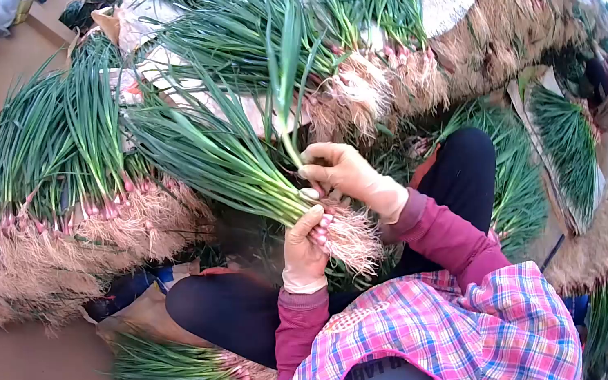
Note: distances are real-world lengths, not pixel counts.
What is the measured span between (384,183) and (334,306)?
494mm

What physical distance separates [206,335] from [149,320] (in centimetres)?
47.2

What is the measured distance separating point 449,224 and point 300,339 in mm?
301

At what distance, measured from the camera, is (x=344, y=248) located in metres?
0.342

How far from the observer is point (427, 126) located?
31.07 inches

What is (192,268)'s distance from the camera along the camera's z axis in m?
0.671

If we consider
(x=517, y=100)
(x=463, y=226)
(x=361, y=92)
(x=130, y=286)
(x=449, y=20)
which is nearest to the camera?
(x=463, y=226)

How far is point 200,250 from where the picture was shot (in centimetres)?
70.0

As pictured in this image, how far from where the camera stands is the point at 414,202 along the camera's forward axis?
341mm

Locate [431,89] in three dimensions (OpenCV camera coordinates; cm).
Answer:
(32.1, -24.7, 53.3)

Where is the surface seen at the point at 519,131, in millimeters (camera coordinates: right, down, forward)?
(824, -221, 669)

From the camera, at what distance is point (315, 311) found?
1.184 ft

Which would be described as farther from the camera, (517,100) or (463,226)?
(517,100)

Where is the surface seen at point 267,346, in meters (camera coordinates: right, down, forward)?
(-0.061, 0.278, 0.380)

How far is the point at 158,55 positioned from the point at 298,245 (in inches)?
22.93

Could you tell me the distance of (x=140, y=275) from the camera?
598 millimetres

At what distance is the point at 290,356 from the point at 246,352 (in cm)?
7.9

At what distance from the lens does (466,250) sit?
0.330 metres

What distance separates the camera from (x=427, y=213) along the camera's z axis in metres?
0.339

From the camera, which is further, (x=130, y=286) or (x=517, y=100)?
(x=517, y=100)

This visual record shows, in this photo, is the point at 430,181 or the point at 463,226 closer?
the point at 463,226

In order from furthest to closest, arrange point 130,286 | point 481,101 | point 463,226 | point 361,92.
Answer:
1. point 481,101
2. point 130,286
3. point 361,92
4. point 463,226

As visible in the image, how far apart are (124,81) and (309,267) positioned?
2.226ft
